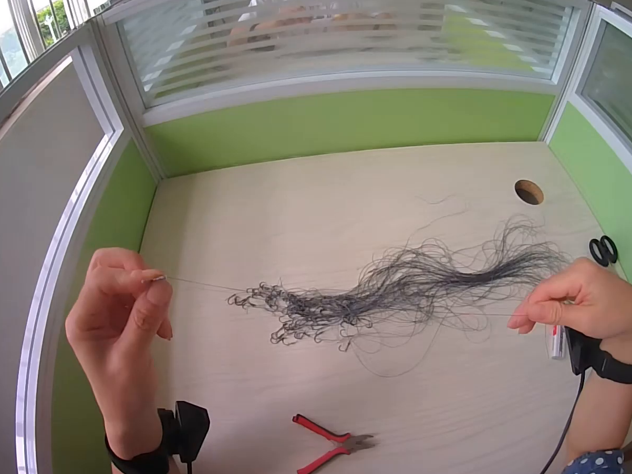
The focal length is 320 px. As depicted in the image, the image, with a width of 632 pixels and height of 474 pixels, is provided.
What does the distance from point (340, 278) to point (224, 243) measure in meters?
0.178

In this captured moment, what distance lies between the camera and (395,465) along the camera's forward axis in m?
0.272

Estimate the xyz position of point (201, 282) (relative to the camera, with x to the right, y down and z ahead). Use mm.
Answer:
(-164, 64, 435)

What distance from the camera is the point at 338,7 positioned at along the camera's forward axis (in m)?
0.882

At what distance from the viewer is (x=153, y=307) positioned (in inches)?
6.39

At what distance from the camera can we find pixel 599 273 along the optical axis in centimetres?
16.8

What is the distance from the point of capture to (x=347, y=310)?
0.392m

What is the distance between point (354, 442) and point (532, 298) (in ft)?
0.779

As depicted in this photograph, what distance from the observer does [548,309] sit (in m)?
0.201

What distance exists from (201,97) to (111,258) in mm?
410

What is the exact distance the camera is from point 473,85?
482 millimetres

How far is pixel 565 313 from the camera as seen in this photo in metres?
0.190

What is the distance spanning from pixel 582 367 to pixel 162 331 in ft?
1.175

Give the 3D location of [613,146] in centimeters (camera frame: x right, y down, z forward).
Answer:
(47.7, -14.8, 34.0)

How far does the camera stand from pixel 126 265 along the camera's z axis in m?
0.170

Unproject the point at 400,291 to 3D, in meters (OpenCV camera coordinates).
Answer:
(0.107, 0.070, 0.399)
